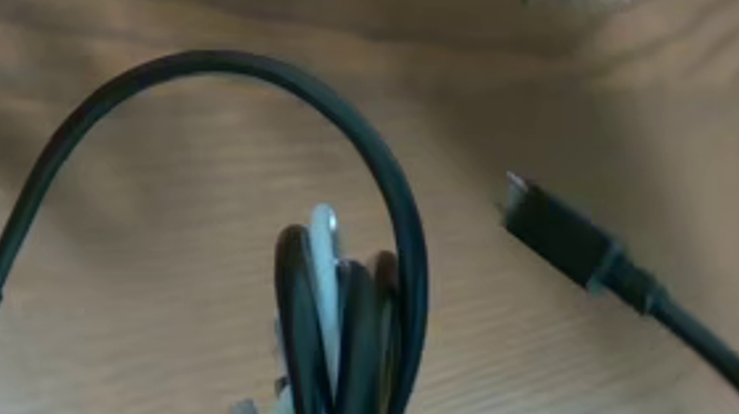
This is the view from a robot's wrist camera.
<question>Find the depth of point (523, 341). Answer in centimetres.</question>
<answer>roughly 39.4 cm</answer>
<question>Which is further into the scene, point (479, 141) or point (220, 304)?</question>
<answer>point (479, 141)</answer>
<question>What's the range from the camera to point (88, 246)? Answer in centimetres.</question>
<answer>roughly 25.6 cm</answer>
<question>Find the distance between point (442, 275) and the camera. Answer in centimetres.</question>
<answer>roughly 35.5 cm</answer>
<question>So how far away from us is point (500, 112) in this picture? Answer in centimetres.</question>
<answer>roughly 37.0 cm</answer>
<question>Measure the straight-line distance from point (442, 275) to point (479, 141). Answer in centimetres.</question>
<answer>roughly 5.8 cm</answer>
